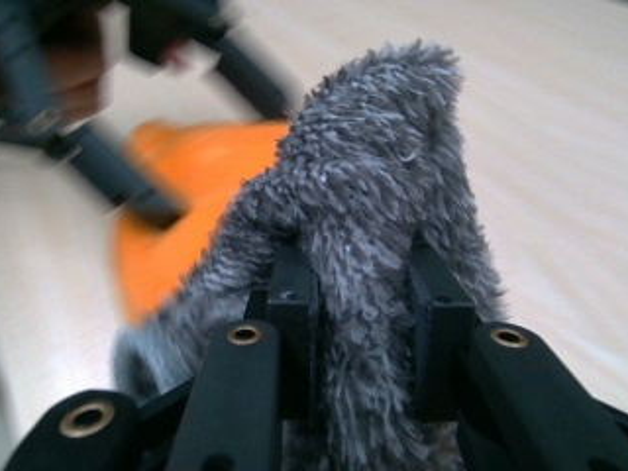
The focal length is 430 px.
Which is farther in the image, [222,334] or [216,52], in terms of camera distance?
[216,52]

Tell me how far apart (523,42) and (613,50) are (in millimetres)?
75

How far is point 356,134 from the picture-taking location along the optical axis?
0.295 ft

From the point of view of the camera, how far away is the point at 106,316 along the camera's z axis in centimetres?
21.2

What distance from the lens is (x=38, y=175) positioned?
0.282m

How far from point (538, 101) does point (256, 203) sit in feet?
1.019

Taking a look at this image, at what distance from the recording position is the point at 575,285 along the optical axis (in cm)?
21.8

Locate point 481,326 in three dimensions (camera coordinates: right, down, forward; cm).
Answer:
(2.8, 1.5, 7.1)

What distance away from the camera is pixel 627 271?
0.223 meters

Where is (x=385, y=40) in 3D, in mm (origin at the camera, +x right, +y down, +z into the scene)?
(66, -181, 394)

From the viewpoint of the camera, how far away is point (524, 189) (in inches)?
10.38

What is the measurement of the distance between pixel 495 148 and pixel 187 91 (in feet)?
0.786

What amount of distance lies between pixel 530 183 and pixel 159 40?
8.84 inches

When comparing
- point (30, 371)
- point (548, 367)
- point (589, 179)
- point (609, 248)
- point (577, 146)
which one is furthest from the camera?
point (577, 146)

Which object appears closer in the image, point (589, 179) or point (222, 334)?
point (222, 334)

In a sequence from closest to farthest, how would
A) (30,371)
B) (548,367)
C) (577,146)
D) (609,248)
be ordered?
(548,367) → (30,371) → (609,248) → (577,146)

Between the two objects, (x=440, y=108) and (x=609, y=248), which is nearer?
(x=440, y=108)

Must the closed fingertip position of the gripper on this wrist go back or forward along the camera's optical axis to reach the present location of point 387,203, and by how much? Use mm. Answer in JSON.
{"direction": "back", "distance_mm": 26}

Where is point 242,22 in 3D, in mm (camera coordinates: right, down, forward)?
(-72, -213, 424)

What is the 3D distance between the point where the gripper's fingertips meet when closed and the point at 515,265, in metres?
0.152

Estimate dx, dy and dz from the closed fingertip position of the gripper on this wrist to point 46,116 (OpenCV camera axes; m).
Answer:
(-0.089, -0.043, 0.016)

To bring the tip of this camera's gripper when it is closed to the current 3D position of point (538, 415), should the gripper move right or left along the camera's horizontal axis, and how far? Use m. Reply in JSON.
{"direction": "right", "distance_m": 0.020}

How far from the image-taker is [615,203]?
255 mm

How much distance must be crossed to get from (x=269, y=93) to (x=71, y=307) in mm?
148

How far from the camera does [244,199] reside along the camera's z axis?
9.6cm

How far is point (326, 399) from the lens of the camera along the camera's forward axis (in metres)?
0.080

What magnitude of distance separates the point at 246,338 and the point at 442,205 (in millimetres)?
54
